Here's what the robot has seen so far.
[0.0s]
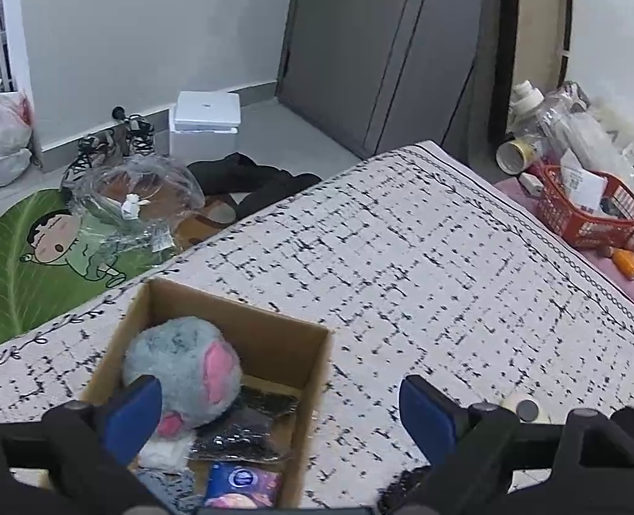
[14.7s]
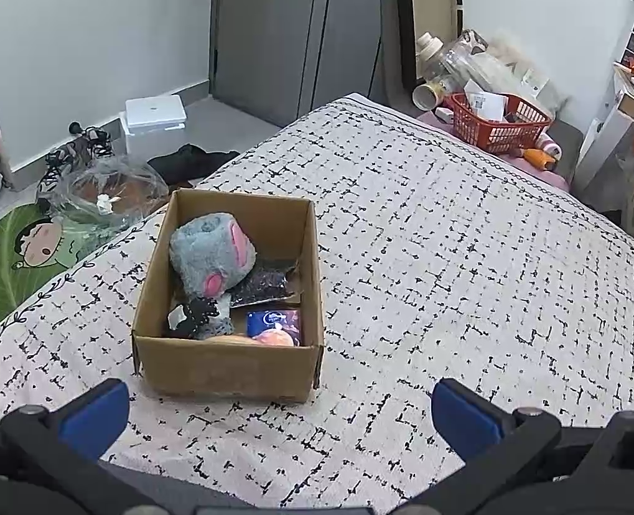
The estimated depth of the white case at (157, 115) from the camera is 136.7 centimeters.
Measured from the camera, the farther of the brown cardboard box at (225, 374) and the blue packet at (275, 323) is the blue packet.
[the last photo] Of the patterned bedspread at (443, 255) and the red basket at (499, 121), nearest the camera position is the patterned bedspread.
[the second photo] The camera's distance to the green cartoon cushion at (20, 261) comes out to 102.3 centimeters.
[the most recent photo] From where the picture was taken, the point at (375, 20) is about 126.6 centimeters away.
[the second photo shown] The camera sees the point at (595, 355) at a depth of 48.6 centimeters.
